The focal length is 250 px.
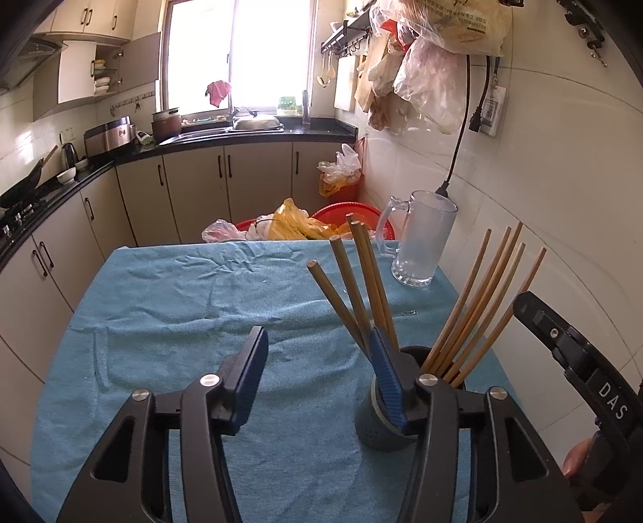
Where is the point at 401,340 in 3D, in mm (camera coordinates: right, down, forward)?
(114, 100, 320)

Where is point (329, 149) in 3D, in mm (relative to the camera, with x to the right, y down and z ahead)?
(54, -641, 1225)

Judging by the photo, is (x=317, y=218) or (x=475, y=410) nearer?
(x=475, y=410)

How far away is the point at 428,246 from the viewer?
0.365 metres

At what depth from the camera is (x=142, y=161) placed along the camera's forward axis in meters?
1.041

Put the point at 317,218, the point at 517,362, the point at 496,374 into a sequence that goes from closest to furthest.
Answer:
the point at 496,374 < the point at 517,362 < the point at 317,218

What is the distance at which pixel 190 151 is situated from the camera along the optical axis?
1.093m

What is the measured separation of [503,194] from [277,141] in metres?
1.109

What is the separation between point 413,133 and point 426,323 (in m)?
0.627

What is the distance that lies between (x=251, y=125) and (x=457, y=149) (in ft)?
3.826

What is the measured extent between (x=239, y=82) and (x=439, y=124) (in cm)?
159.7

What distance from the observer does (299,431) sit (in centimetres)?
21.6

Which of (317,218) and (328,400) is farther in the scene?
(317,218)

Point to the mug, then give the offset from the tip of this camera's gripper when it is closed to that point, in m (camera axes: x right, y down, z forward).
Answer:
[422,241], offset (0.162, -0.076, 0.233)

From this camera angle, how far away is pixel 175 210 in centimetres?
127.8

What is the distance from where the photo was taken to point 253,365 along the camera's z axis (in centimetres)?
8.9

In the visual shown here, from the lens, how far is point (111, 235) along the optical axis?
3.439 ft

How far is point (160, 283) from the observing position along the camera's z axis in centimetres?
36.1
